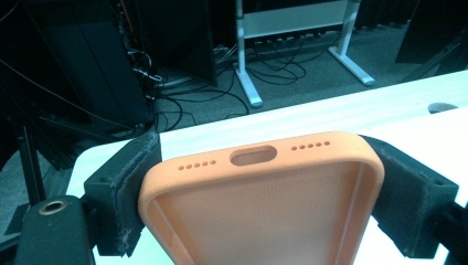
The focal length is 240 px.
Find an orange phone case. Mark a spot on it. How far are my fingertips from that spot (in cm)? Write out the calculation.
Where the fingertips would meet: at (254, 148), depth ~ 11.4 cm
Orange phone case: at (265, 202), depth ~ 7.5 cm
Forward = object depth - fingertip depth = 7.5 - 11.4 = -3.9 cm
Right of the fingertips ~ 0.0 cm
Down from the fingertips ~ 1.5 cm
Total distance = sqrt(forward**2 + right**2 + down**2) = sqrt((-3.9)**2 + 0.0**2 + 1.5**2) = 4.2 cm
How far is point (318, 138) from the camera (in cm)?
7.0
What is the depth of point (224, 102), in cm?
147.0
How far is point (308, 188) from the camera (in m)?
0.07
